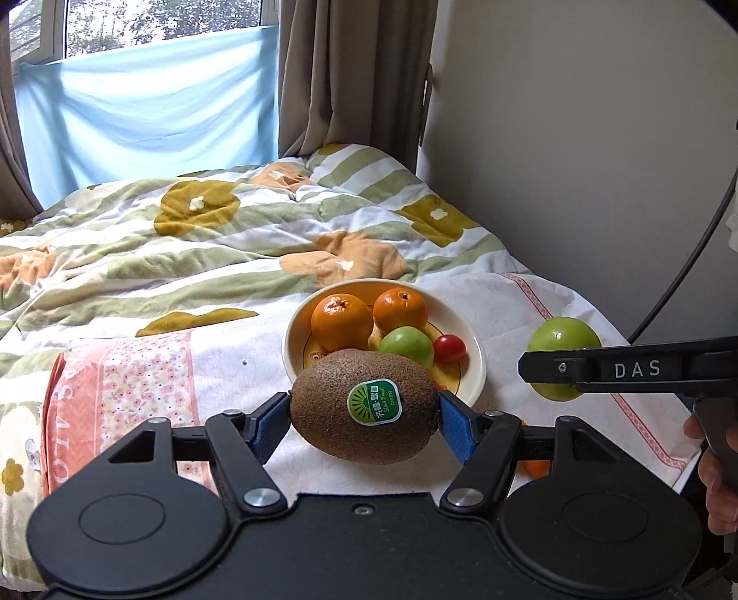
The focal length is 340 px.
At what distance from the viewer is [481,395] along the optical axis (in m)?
0.34

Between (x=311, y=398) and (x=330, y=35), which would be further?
(x=330, y=35)

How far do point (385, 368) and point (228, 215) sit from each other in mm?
815

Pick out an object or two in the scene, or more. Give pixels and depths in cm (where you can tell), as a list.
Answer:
- small green apple (408, 346)
- cream bowl (475, 365): 33.1 cm
- floral quilt (208, 231): 78.8 cm
- brown kiwi (365, 411): 12.6 cm
- red cherry tomato (450, 349): 34.1 cm

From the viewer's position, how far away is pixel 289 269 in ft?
2.34

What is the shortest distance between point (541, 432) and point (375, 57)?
143.7 cm

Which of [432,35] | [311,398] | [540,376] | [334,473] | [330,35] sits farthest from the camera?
[432,35]

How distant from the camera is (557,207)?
87.3 centimetres

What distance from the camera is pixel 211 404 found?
11.65 inches

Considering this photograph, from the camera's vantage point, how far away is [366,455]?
129 mm

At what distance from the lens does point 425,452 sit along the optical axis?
0.943 ft

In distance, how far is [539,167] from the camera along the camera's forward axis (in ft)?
2.91

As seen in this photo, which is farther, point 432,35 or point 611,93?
point 432,35

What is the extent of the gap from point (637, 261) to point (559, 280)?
0.29 m

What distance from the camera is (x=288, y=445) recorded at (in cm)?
27.8

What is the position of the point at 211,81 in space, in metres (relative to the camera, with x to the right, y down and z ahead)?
(-0.615, -0.965, 1.043)

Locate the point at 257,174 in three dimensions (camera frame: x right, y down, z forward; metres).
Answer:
(-0.375, -0.518, 1.101)

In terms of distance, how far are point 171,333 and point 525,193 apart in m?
1.06
